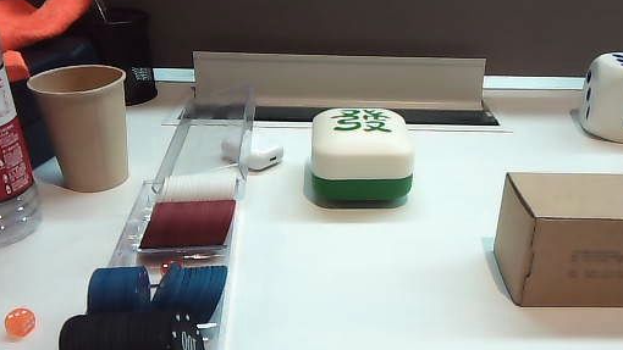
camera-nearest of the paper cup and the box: The box.
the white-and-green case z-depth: 44.7 centimetres.
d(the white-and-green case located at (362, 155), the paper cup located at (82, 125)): 22.7 centimetres.
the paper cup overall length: 10.9 centimetres.
